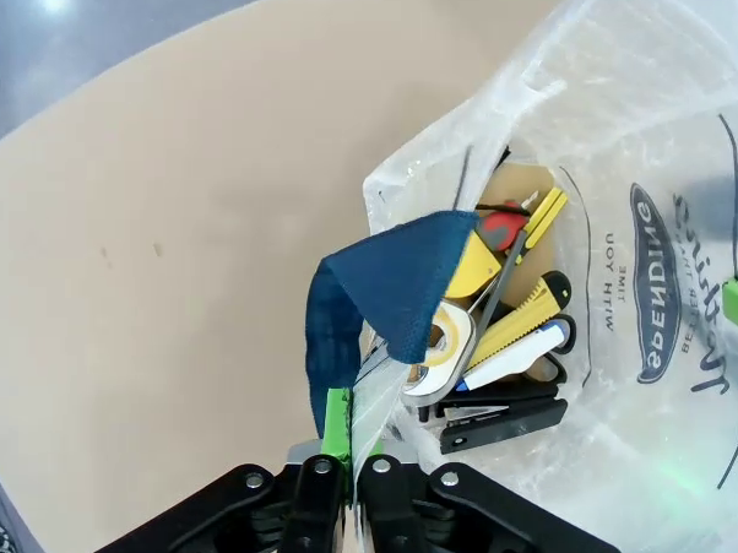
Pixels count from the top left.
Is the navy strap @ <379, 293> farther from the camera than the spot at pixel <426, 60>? nope
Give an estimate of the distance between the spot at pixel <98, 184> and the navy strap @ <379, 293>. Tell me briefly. Close to 0.358 meters.
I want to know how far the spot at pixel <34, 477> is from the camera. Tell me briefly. Its depth is about 0.378 meters.
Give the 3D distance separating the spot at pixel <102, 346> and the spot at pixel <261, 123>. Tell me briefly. They're about 0.263 meters apart.
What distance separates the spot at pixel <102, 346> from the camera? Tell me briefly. Depth: 0.377 meters.
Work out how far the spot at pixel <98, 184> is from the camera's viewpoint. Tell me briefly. 0.362 meters or so.
